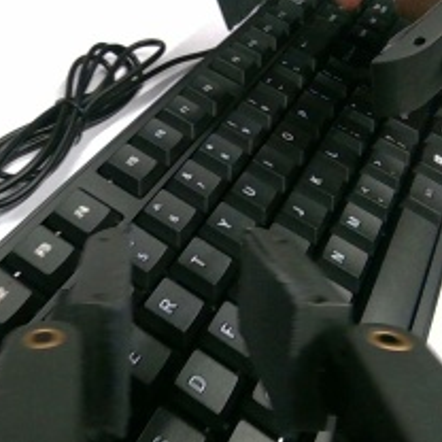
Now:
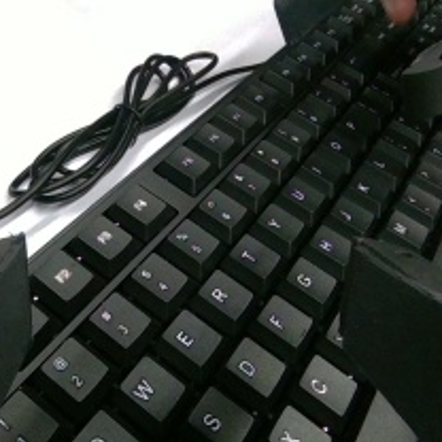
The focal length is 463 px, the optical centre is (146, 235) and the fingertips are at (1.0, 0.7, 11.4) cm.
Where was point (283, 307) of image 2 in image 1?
[234, 313]
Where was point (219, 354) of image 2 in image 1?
[168, 370]
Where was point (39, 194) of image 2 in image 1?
out of view
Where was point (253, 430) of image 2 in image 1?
out of view
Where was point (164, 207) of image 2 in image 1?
[108, 212]
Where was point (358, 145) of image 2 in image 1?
[310, 135]
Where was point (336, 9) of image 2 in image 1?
out of view
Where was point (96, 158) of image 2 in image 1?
[37, 159]
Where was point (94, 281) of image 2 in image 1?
[33, 299]
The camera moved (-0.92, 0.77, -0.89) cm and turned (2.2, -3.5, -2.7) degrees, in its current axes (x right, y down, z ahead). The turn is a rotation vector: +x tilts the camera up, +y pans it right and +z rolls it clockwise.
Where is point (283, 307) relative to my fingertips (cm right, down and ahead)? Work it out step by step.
In image 1: (234, 313)
Lens distortion: small
Without the rotation = (234, 313) rotated by (-2.2, 3.5, 2.7) degrees = (260, 337)
Parallax in y = 337 − 307 = 30 px
Pixels from centre = 337 − 235 = 102 px
Depth = (focal length × move down − pixels from centre × move ahead) ÷ parallax = (463 × 0.77 − 102 × (-0.89)) ÷ 30 = (356.51 − (-90.78)) ÷ 30 = 447.29 ÷ 30 = 14.9 cm
Right of the camera = (x − centre x) × depth ÷ focal length = (283 − 146) × 14.9 ÷ 463 = 4.4 cm
Down from the camera = (y − centre y) × depth ÷ focal length = (307 − 235) × 14.9 ÷ 463 = 2.3 cm
Offset = (right, down, depth) − fingertips = (4.4, 2.3, 14.9) − (1.0, 0.7, 11.4) = (3.4, 1.6, 3.5) cm
If I closed now, would that point be between the fingertips? no
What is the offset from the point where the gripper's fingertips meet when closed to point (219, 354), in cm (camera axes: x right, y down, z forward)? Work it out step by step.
In image 1: (168, 370)
Lens distortion: small
Without the rotation = (168, 370) rotated by (-2.2, 3.5, 2.7) degrees = (190, 392)
Parallax in y = 392 − 354 = 38 px
Pixels from centre = 392 − 235 = 157 px
Depth = (focal length × move down − pixels from centre × move ahead) ÷ parallax = (463 × 0.77 − 157 × (-0.89)) ÷ 38 = (356.51 − (-139.73)) ÷ 38 = 496.24 ÷ 38 = 13.1 cm
Right of the camera = (x − centre x) × depth ÷ focal length = (219 − 146) × 13.1 ÷ 463 = 2.1 cm
Down from the camera = (y − centre y) × depth ÷ focal length = (354 − 235) × 13.1 ÷ 463 = 3.4 cm
Offset = (right, down, depth) − fingertips = (2.1, 3.4, 13.1) − (1.0, 0.7, 11.4) = (1.1, 2.7, 1.7) cm
If I closed now, would that point be between the fingertips? no
